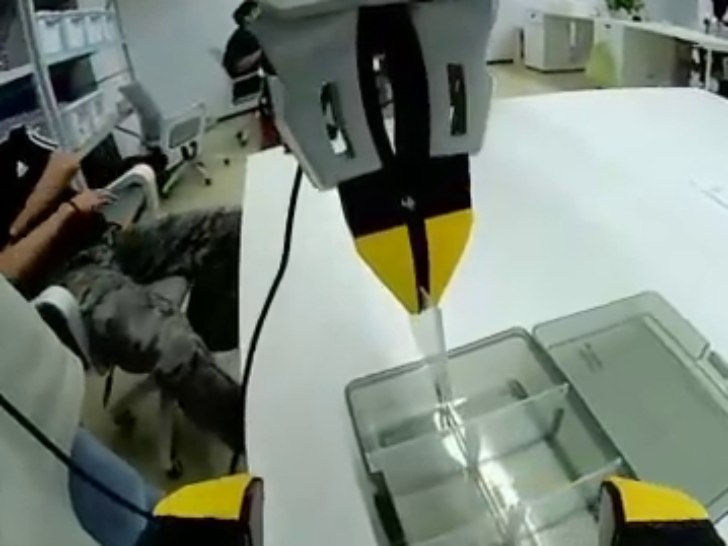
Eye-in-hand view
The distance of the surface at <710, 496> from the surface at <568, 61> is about 191 in.
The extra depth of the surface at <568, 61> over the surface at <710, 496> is 145 in.
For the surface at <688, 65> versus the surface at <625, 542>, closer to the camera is the surface at <625, 542>.
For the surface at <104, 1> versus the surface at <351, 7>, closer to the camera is the surface at <351, 7>.
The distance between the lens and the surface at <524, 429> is 9 in.
